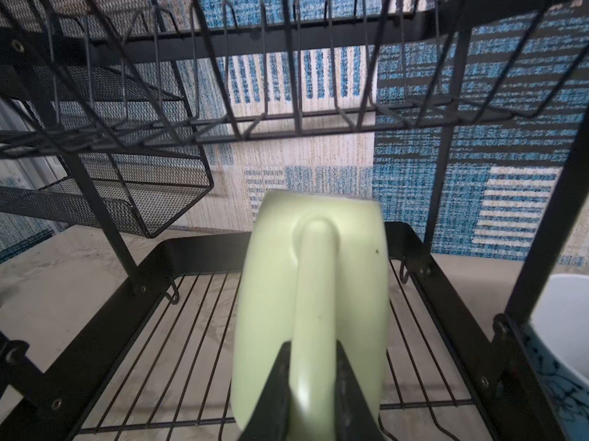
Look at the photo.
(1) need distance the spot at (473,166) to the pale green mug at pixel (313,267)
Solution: About 31.0 cm
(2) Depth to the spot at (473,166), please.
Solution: About 29.6 cm
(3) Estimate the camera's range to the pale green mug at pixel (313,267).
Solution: About 8.9 cm
